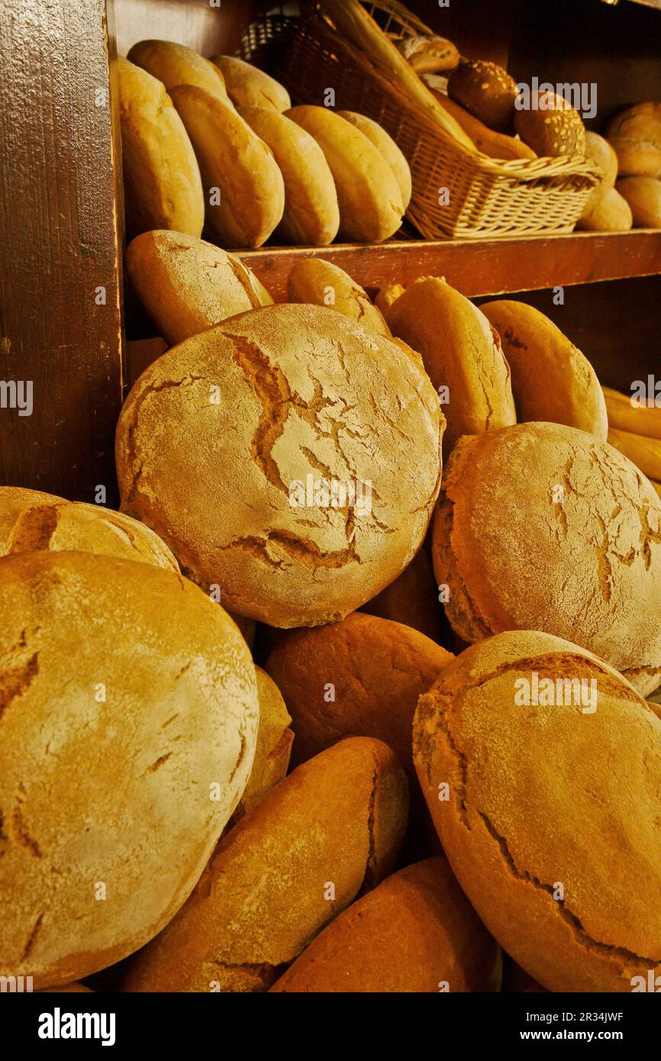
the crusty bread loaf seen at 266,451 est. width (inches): 10.6
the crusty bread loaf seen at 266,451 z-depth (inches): 33.8
